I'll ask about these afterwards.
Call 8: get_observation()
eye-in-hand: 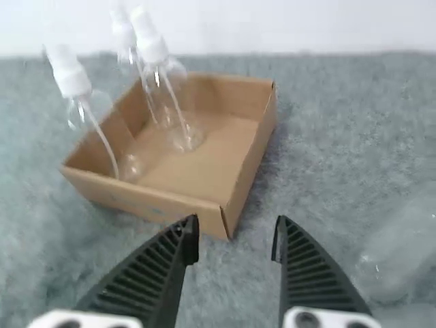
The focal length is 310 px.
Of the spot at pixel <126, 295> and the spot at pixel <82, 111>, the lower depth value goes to the spot at pixel <126, 295>.
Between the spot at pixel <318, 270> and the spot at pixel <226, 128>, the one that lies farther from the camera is the spot at pixel <226, 128>.
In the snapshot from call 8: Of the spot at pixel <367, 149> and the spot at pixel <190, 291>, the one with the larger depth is the spot at pixel <367, 149>.
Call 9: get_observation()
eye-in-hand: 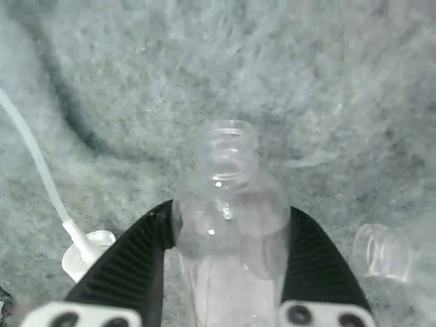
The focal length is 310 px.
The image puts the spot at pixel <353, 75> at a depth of 4.2 in.
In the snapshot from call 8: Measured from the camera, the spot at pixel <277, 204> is 11.4 in away.
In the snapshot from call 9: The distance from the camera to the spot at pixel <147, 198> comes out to 5.3 in.
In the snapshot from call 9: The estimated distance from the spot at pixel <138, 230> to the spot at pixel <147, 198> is 1.0 in.
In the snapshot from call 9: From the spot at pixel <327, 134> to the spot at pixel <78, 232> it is 4.4 in.
